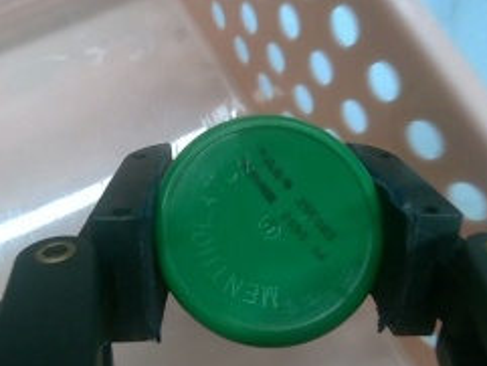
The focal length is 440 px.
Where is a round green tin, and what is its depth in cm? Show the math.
Pixel: (269, 231)
Endpoints: (268, 116), (268, 346)
Span in the image = 346 - 116 = 230 px
Real span ≈ 4.4 cm
Depth = focal length × real span / span in the image = 440 × 4.4 / 230 = 8.4 cm
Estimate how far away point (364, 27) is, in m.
0.090
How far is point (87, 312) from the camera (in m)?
0.062
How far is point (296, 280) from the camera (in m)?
0.082
